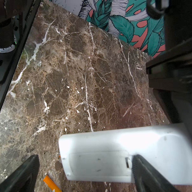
Q1. how far up or down should you move the gripper, in its own frame, to line up on the battery cover at (98, 166)?
A1. Down by 0.014 m.

Q2. Estimate how far from the lens the battery cover at (98, 166) is.
A2. Approx. 0.105 m.

Q3. How far must the arm move sideways so the gripper is aligned with the battery cover at (98, 166)?
A3. Right by 0.014 m.

